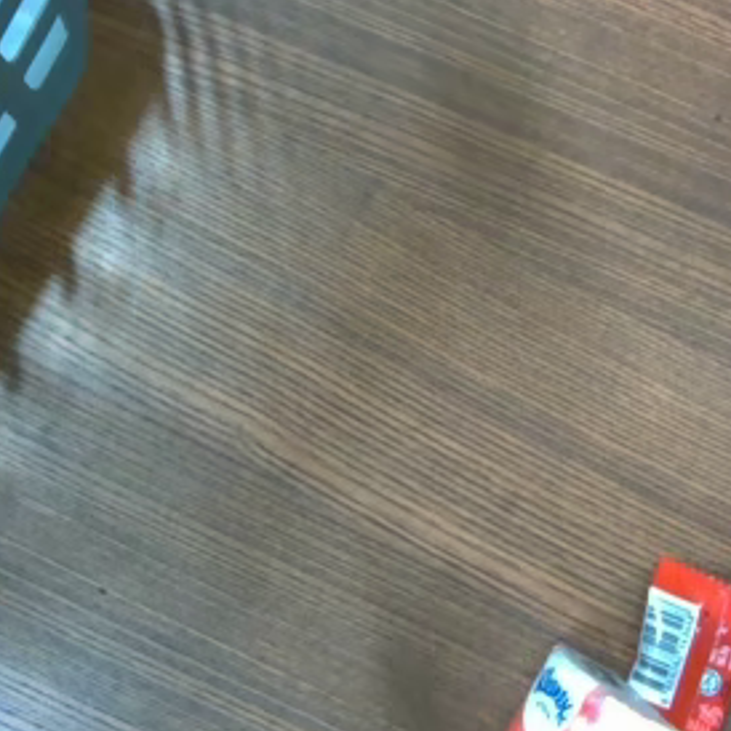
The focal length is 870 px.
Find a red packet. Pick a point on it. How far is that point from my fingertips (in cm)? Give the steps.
Where the fingertips would meet: at (342, 626), depth ≈ 9.5 cm
Red packet: at (708, 614), depth ≈ 27.4 cm
Ahead = object depth - fingertip depth = 27.4 - 9.5 = 17.9 cm
Right of the fingertips ≈ 11.5 cm
Down from the fingertips ≈ 6.0 cm
Total distance = √(ahead² + right² + down²) = √(17.9² + 11.5² + 6.0²) = 22.1 cm
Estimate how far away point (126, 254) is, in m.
0.290
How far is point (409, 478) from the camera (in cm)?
28.2
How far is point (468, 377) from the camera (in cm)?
28.5
